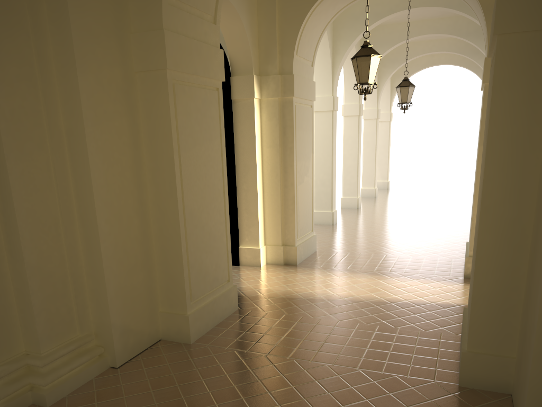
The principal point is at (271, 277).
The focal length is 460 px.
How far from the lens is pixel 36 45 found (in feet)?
15.6

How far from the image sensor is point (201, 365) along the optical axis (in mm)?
5874

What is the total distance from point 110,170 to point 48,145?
70 centimetres

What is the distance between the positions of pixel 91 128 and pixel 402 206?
1574 cm

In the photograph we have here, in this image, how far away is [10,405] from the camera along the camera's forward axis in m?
4.86

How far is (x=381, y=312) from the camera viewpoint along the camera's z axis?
7.49 metres

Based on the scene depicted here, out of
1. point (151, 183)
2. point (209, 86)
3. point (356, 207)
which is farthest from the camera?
point (356, 207)

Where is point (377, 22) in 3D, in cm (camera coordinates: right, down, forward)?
(305, -733, 1334)

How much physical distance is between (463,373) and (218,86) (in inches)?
200

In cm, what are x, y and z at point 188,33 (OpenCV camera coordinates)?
(-106, -312, 593)

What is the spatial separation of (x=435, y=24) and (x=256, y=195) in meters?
11.0

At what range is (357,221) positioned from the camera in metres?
15.9

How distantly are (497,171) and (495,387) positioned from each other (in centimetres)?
230

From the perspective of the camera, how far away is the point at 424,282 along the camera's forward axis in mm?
8950

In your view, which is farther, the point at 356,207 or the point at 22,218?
the point at 356,207

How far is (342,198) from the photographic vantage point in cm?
1884

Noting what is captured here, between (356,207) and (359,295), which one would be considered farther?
(356,207)

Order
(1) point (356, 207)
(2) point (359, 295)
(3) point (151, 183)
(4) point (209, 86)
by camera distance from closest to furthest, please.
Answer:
1. (3) point (151, 183)
2. (4) point (209, 86)
3. (2) point (359, 295)
4. (1) point (356, 207)

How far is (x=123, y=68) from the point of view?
5542 mm

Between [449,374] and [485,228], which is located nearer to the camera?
[485,228]

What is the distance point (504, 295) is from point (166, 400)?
3.77 meters

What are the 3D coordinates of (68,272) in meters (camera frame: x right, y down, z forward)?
(-2.38, -0.06, 5.45)

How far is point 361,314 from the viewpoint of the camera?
7431mm
